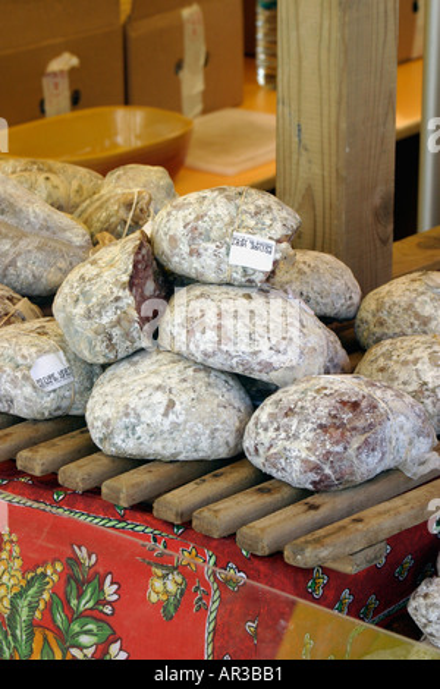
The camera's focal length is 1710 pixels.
1. Camera-to-yellow bowl range?
(A) 1.22 m (B) 2.26 m
B
2. Give the depth of the cured sausage @ (250, 333) relative to the camera.
(A) 1.36 m (B) 0.75 m (C) 0.41 m
A
3. depth from camera for the spot at pixel (411, 348)
(A) 2.82 m (B) 1.43 m (C) 5.58 m
B
4. Is the gap between the camera and the paper label tag @ (251, 252) smaller than 2.4 m?
(A) Yes (B) No
A
5. What's the z-distance of the wooden plank @ (154, 480) from the camera?
(A) 1.34 m (B) 2.62 m
A
6. Tell me if the spot at pixel (119, 497) is beyond 3 m from the camera.
(A) No (B) Yes
A
